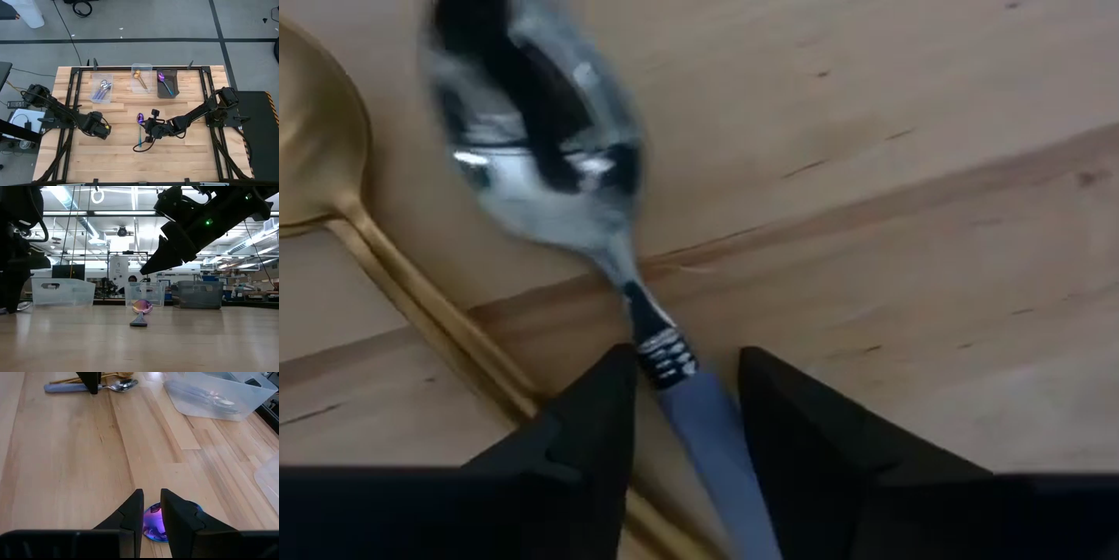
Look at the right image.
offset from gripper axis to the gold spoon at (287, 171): left 76 mm and up 44 mm
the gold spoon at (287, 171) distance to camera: 92 mm
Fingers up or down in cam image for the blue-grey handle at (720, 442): down
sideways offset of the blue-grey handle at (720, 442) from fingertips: right 5 mm
